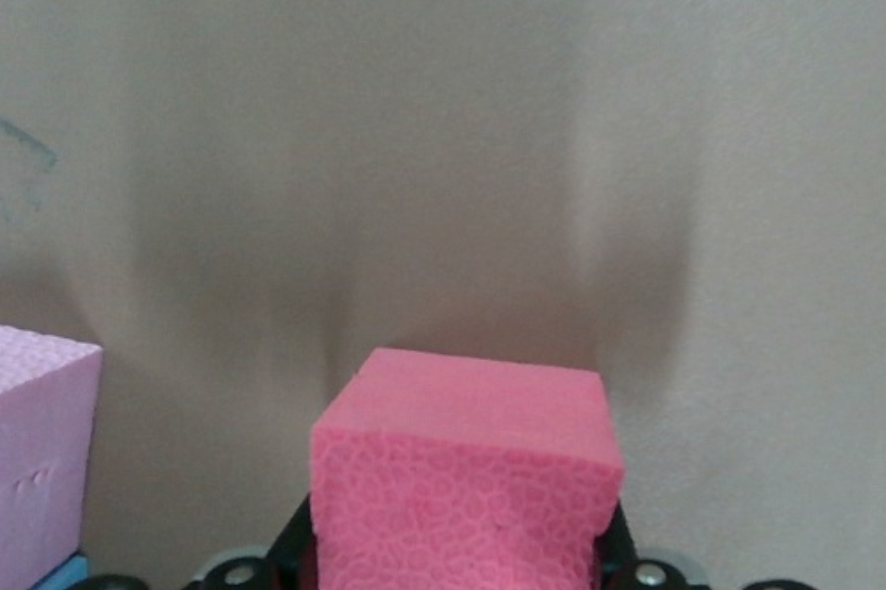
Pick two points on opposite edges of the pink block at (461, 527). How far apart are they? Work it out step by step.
Actual size ≈ 5.6 cm
Edges: (313, 521), (598, 534)
Size in pixels = √((598 - 313)² + (534 - 521)²) = 285 px
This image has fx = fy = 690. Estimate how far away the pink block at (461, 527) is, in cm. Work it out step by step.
Depth = focal length · actual size / size in pixels = 690 · 5.6 / 285 = 13.6 cm
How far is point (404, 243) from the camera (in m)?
0.179
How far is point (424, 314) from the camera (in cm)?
18.2
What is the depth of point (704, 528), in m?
0.186
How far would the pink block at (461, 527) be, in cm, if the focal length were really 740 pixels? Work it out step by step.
Depth = focal length · actual size / size in pixels = 740 · 5.6 / 285 = 14.5 cm
